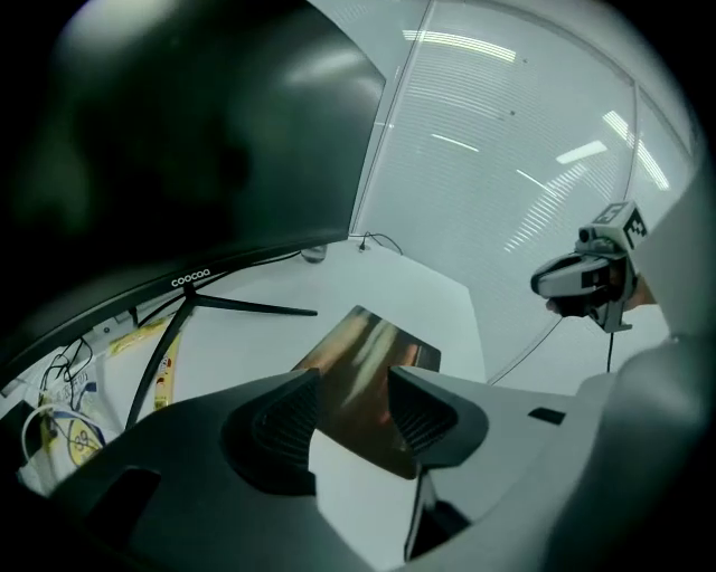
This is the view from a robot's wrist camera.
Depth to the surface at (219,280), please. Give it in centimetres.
28.7 cm

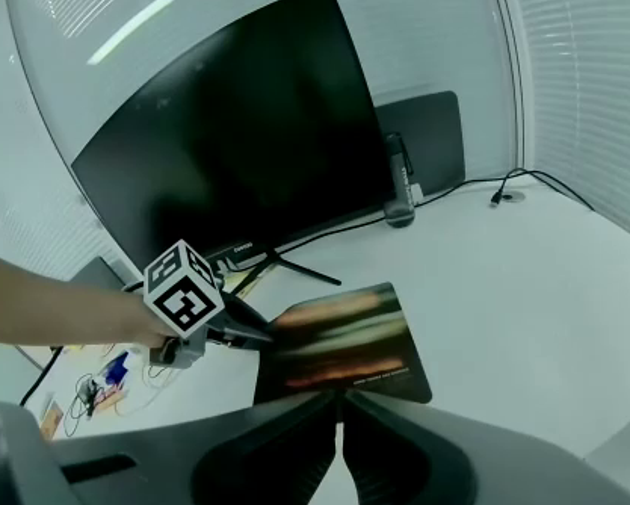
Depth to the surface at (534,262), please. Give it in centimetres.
27.0 cm

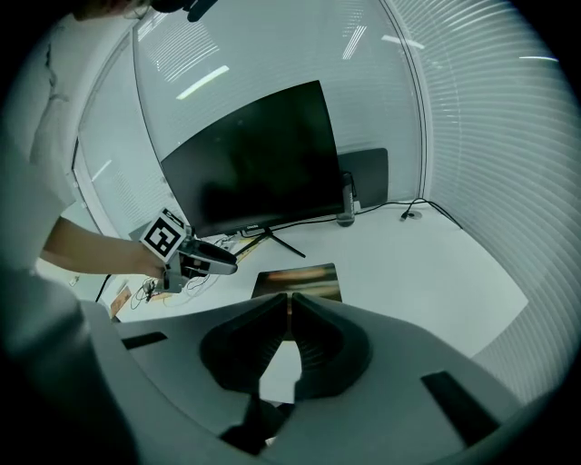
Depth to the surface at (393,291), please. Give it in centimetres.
25.4 cm

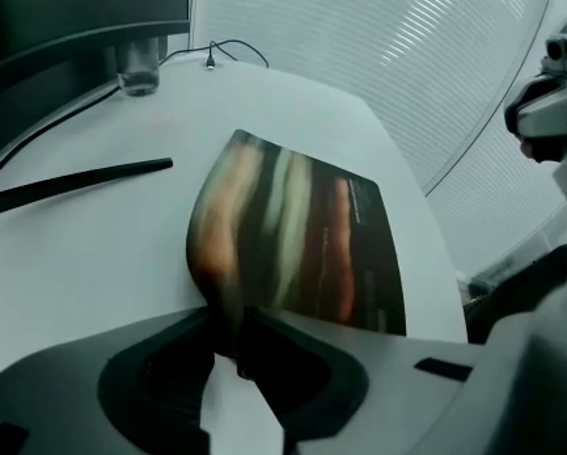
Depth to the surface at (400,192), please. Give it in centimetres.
28.3 cm

